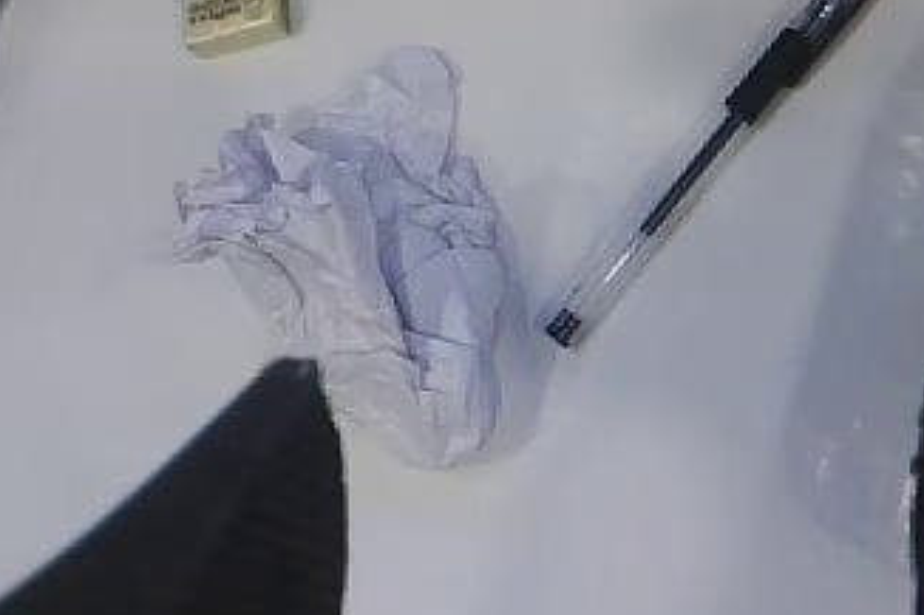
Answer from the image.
Question: Which word, right or left, makes 'the yellow eraser is not to the ___ of the gripper' true from the camera's view?
Answer: right

Question: Which side of the yellow eraser is its far side from the gripper, right or left, as the camera sees it?
Answer: left

